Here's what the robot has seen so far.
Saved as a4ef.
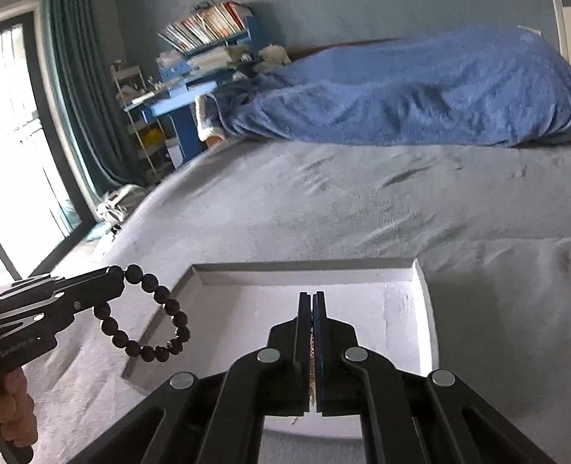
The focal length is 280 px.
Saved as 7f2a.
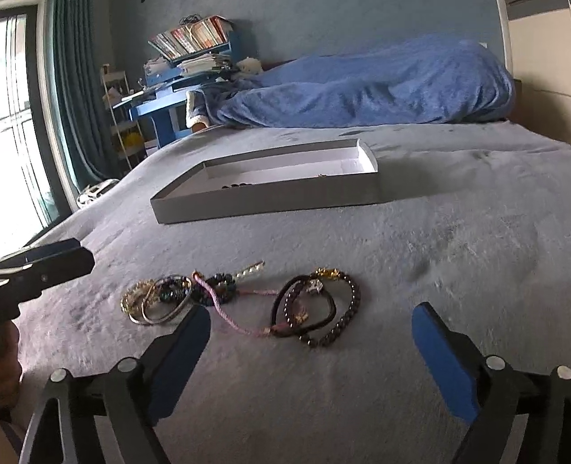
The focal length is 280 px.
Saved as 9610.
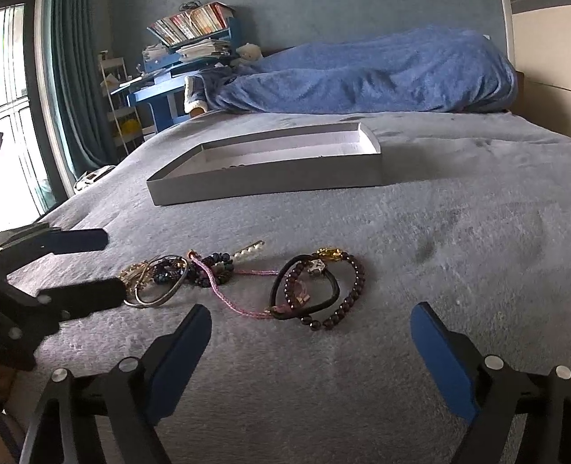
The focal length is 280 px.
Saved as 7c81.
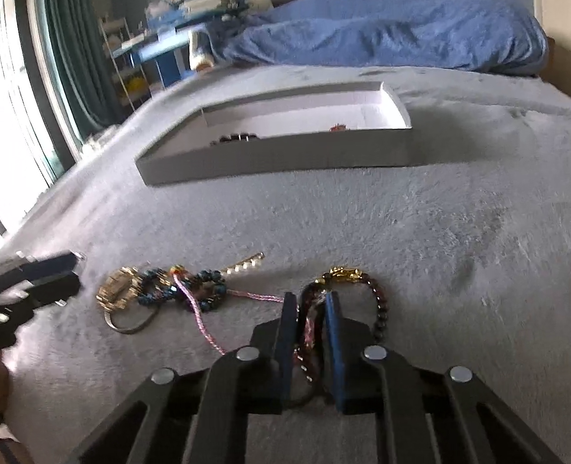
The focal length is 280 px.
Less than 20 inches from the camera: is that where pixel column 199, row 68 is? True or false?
false

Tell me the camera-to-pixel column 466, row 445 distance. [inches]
Roughly 1.4 inches.

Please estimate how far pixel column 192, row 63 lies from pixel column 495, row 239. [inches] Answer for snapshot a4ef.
Roughly 54.7 inches in a straight line.

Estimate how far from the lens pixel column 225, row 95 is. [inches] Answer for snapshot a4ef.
38.8 inches, roughly.

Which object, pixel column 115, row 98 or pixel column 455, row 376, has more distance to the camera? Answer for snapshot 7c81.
Pixel column 115, row 98, I'd say.

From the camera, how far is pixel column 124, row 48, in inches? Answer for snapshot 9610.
Roughly 66.4 inches.

